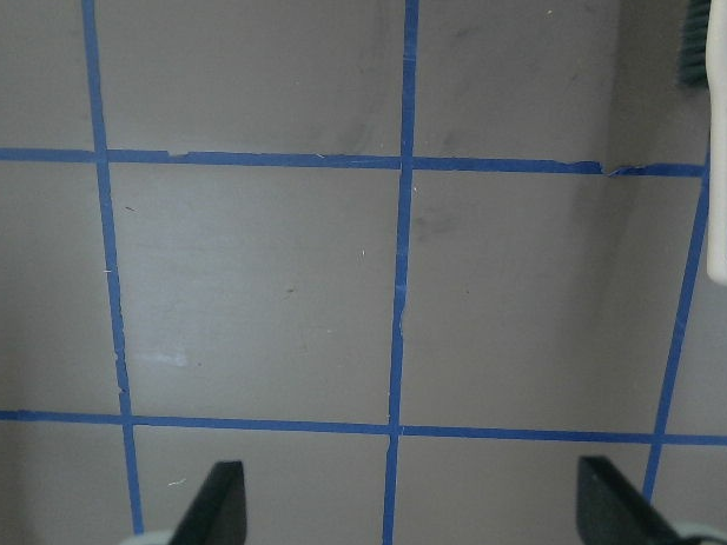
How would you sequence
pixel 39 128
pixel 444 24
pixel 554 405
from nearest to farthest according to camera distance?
pixel 444 24
pixel 39 128
pixel 554 405

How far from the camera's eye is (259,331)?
0.475 m

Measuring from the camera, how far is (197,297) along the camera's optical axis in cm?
46.8

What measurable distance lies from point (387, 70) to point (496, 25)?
0.086 meters

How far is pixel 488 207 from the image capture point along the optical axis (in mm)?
439

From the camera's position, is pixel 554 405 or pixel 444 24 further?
pixel 554 405

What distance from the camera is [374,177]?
0.436 metres

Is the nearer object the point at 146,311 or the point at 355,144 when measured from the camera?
the point at 355,144

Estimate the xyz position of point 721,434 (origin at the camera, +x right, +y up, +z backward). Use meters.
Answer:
(0.322, -0.146, -0.487)

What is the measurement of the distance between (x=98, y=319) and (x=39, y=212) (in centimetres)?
10.1

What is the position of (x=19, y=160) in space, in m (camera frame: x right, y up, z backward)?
(-0.278, 0.090, -0.442)

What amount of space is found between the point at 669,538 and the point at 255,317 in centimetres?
39.4

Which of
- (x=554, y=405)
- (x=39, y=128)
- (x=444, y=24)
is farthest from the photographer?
(x=554, y=405)

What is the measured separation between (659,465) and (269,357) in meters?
0.369

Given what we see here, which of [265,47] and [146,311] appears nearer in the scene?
[265,47]

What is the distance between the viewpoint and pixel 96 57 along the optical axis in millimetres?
418

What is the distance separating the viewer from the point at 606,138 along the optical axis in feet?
1.382

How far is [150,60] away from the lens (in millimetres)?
418

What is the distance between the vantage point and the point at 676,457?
1.622ft

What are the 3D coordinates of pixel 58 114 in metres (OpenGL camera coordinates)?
(-0.240, 0.124, -0.431)

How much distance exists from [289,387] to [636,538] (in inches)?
15.71

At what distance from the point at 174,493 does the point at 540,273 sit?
39.6 cm

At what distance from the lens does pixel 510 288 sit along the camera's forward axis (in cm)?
45.7
